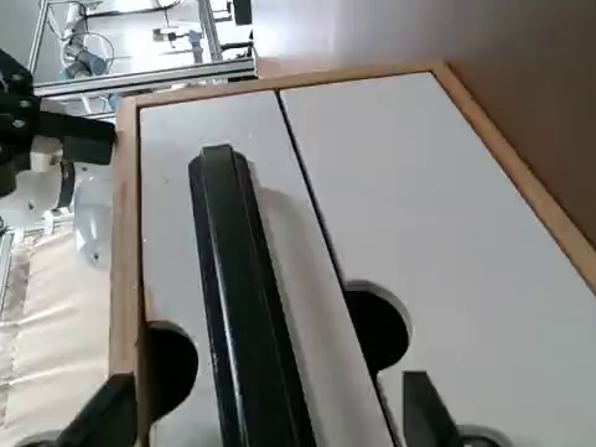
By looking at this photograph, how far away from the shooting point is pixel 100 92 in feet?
4.462

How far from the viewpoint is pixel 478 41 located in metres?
0.269

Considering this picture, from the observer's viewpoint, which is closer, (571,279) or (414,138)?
(571,279)

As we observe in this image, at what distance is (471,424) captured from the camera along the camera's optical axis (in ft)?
0.540

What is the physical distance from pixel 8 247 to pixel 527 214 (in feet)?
6.306

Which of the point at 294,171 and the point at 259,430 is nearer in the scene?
the point at 259,430

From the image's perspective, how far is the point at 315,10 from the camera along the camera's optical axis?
60.9cm

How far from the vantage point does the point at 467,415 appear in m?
0.166

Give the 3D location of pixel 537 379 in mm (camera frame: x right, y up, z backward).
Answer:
(87, -57, -174)

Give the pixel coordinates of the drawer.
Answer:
(280,280)

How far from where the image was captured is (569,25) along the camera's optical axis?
20.1cm

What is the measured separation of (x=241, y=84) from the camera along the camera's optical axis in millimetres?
297

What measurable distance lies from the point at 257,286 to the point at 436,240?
9.3 cm

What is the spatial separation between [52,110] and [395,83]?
0.654 feet

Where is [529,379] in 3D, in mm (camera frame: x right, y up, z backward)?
(84, -57, -174)

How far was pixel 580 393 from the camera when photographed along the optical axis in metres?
0.171

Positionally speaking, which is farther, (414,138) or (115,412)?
(414,138)

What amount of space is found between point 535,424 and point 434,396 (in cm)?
6.8
